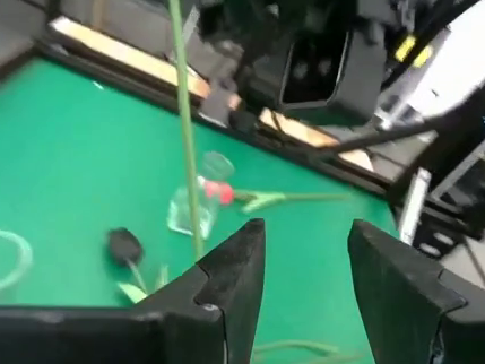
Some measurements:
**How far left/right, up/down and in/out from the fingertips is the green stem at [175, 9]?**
5.1 centimeters to the left, then 6.5 centimeters up, then 6.5 centimeters forward

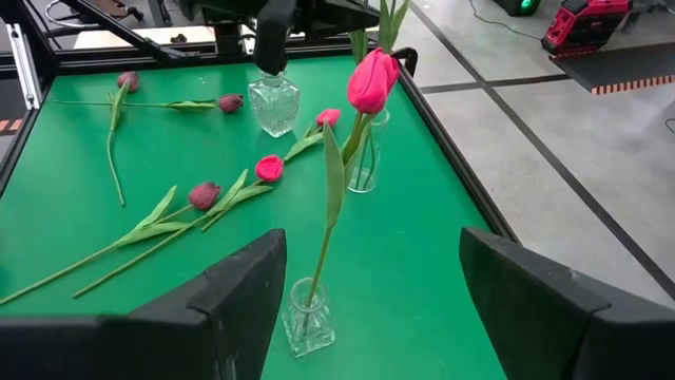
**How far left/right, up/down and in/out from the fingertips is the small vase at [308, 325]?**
4.2 centimeters to the left, then 22.5 centimeters down, then 20.9 centimeters forward

